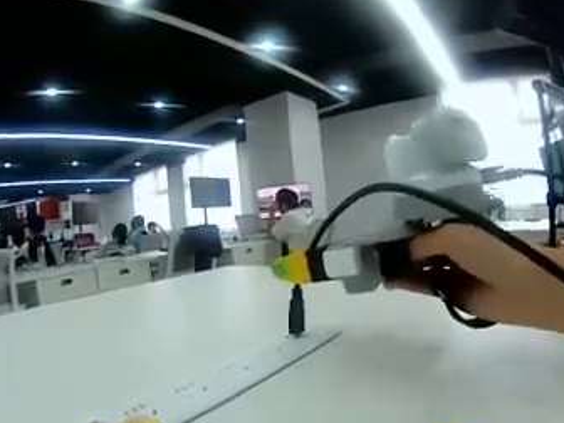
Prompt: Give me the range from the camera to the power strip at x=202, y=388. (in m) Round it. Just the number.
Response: 0.2

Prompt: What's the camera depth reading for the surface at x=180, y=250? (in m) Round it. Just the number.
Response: 2.3

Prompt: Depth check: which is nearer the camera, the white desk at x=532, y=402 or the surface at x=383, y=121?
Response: white desk at x=532, y=402

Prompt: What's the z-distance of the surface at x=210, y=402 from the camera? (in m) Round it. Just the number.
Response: 0.2

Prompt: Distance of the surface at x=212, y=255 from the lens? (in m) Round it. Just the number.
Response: 2.4

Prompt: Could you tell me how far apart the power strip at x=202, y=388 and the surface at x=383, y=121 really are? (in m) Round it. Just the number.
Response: 5.5

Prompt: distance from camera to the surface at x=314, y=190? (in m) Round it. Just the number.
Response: 4.6

